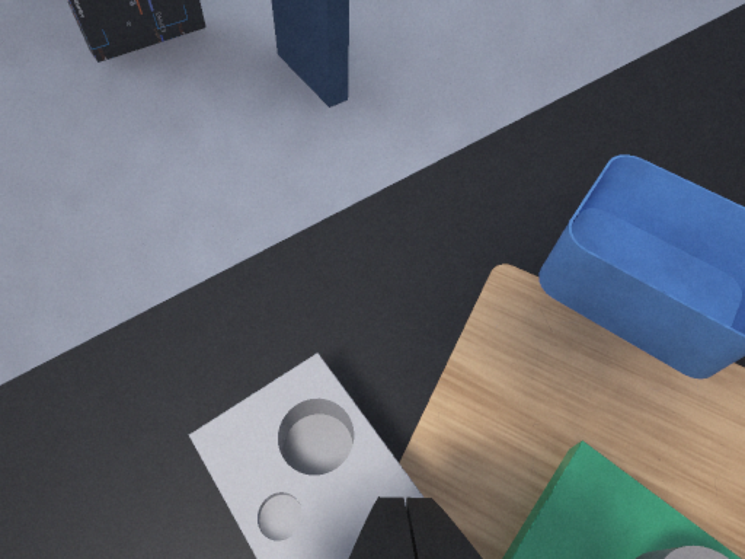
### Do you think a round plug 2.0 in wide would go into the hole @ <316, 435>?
No

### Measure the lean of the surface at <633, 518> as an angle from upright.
Approximately 90 deg

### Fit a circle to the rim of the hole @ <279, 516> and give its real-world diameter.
Approximately 0.7 in

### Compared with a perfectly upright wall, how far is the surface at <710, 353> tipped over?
Approximately 0 deg

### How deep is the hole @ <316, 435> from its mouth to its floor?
Approximately 0.9 in

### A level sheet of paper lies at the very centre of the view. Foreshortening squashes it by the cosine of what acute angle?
Approximately 32 deg

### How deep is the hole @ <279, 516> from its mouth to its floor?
Approximately 0.2 in

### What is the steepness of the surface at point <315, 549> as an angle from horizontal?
Approximately 0 deg

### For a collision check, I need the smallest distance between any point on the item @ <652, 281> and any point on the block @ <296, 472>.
Approximately 5.9 in

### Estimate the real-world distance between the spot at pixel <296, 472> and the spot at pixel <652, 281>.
Approximately 10.1 in

